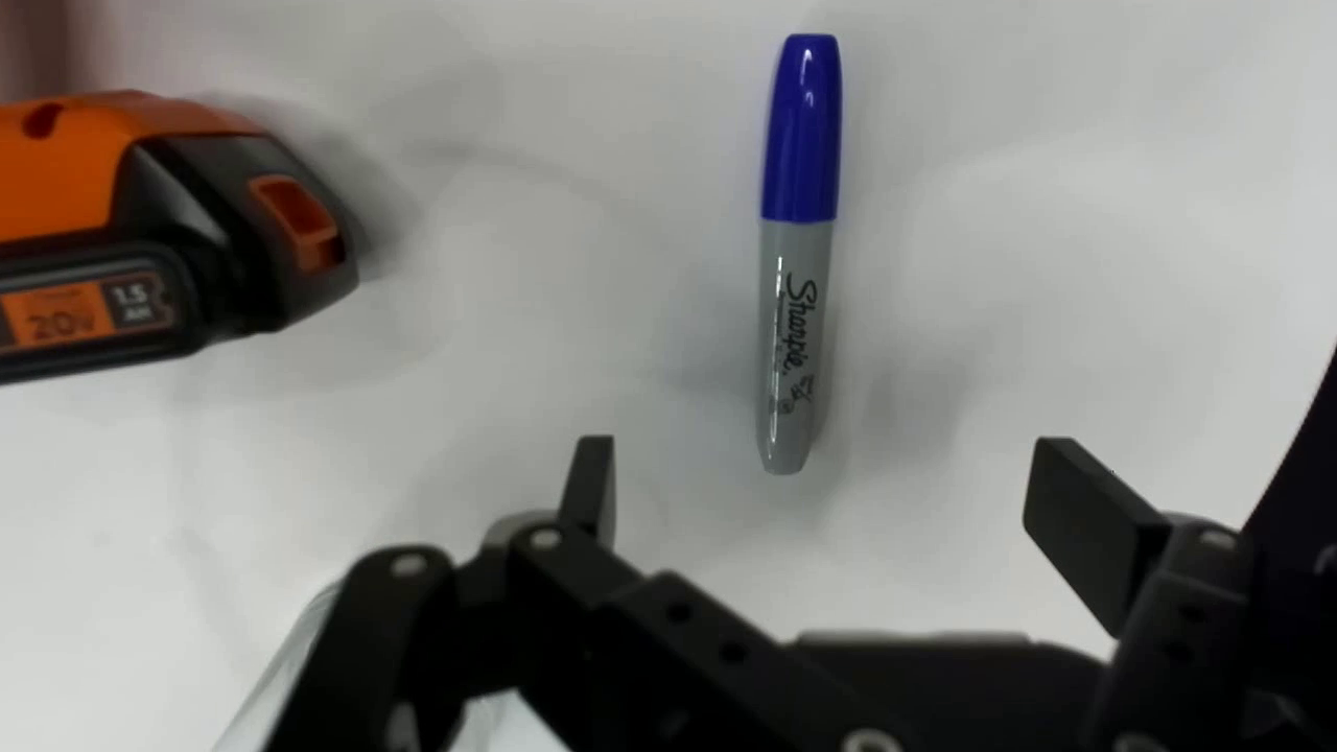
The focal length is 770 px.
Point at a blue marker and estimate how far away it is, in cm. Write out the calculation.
Pixel: (799, 255)
Opposite edges: (760, 252), (831, 256)
Size in the image = sqrt((831 - 760)^2 + (256 - 252)^2) = 71 px
True size: about 2.0 cm
Distance = focal length * true size / size in the image = 770 * 2.0 / 71 = 21.7 cm
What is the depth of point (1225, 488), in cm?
26.9
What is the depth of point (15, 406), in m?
0.24
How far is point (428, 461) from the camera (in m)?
0.26
